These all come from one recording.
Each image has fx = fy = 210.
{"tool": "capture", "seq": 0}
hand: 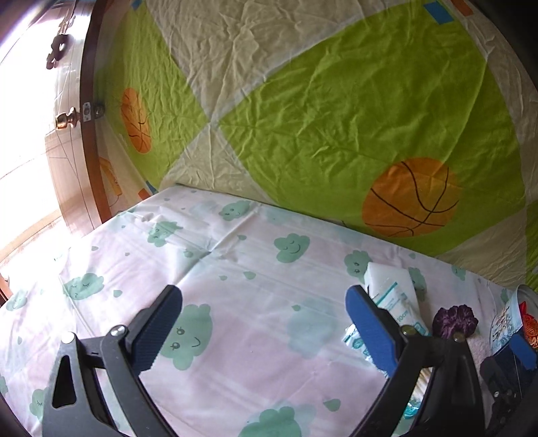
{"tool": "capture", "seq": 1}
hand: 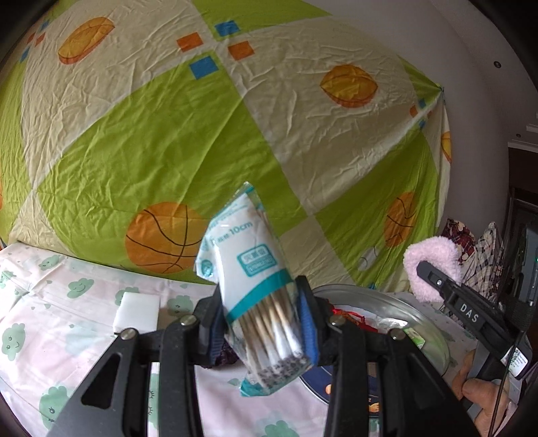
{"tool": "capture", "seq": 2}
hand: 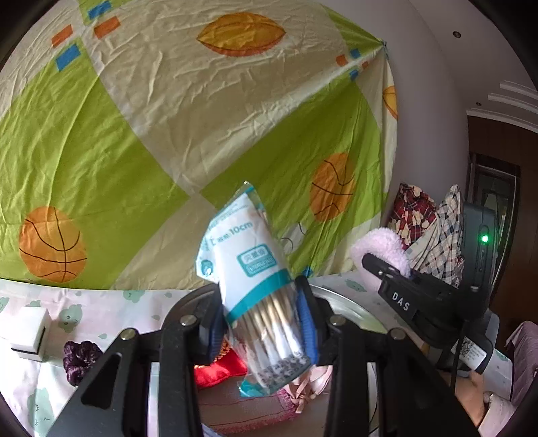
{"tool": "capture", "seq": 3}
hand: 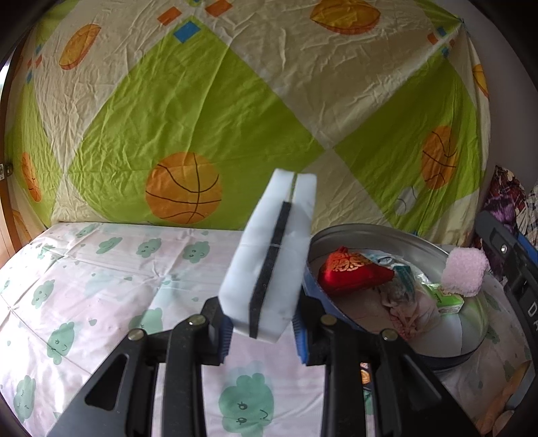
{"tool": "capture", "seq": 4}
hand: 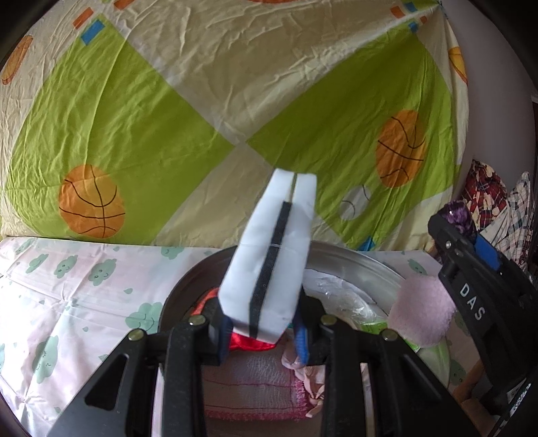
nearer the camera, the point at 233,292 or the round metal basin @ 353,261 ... The point at 233,292
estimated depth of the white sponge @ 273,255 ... 8 centimeters
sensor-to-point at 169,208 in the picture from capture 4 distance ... 30 centimeters
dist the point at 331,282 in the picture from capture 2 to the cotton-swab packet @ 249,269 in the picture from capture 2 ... 42 centimeters
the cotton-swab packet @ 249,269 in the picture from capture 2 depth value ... 10 centimeters
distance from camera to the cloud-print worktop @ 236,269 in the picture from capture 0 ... 23 centimeters
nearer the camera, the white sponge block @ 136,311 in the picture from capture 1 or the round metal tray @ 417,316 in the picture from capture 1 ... The white sponge block
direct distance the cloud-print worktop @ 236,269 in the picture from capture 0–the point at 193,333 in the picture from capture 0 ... 9 centimeters
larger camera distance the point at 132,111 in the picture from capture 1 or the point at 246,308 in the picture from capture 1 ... The point at 132,111 in the picture from capture 1
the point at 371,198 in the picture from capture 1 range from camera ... 43 centimeters
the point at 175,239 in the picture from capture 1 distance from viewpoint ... 32 centimeters
